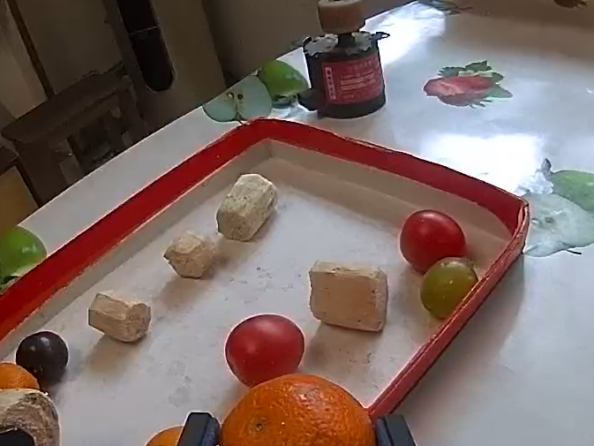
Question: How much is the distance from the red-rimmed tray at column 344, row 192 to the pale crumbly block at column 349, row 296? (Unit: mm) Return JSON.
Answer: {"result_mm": 111}

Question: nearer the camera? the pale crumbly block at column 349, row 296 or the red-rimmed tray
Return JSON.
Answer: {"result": "pale crumbly block"}

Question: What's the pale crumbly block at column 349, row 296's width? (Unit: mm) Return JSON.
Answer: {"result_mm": 35}

